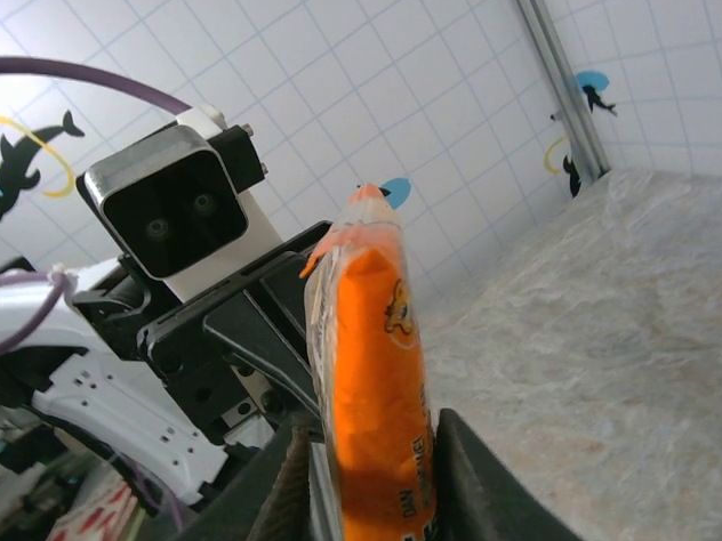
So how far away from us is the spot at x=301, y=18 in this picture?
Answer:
Approximately 68.3 cm.
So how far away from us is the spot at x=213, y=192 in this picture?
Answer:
Approximately 15.9 cm.
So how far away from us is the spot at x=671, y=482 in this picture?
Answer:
Approximately 36.8 cm.
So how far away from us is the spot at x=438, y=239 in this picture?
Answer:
Approximately 84.4 cm.
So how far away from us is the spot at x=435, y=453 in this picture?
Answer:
Approximately 7.7 cm.
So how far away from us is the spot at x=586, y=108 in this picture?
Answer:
Approximately 81.1 cm.
